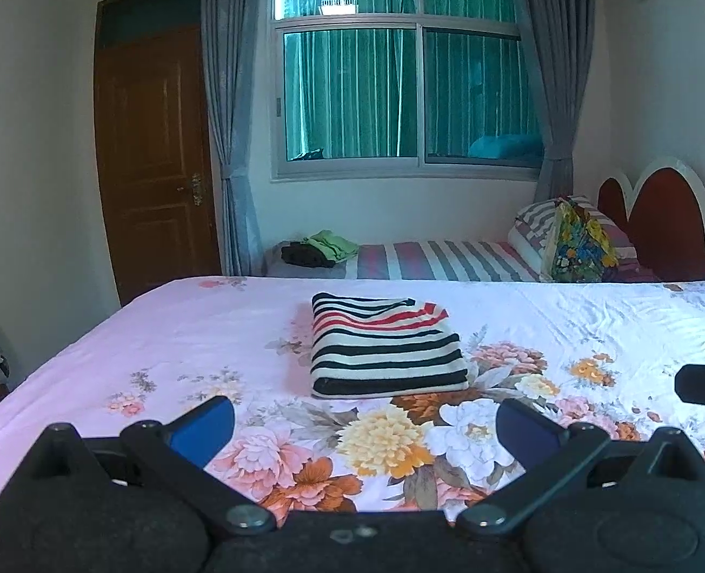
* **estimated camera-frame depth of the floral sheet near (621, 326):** 0.68m
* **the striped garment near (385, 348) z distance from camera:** 0.54m
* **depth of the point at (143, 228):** 2.29m
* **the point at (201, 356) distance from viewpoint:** 0.62m
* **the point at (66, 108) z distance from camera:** 1.83m
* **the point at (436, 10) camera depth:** 1.93m
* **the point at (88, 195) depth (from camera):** 2.13m
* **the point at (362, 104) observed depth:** 2.16m
